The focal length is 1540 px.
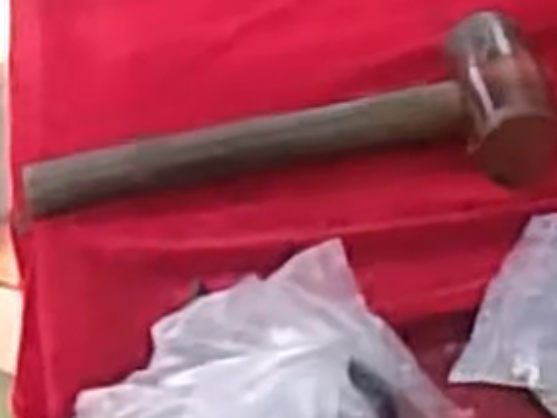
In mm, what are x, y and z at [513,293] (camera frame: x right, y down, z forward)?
(115, 42, 757)

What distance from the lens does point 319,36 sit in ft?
3.152

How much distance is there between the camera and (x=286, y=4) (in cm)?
98.6

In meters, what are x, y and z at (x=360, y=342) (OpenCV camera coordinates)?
(0.034, 0.055, 0.637)

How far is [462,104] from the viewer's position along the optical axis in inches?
32.86

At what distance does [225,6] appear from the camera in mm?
988

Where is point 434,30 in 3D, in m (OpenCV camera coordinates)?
(0.098, -0.112, 0.958)

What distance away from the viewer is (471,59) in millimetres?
845

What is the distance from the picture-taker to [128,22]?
3.277 ft

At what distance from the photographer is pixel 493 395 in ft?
2.327

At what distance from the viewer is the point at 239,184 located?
0.843 metres

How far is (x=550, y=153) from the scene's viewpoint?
2.857 feet
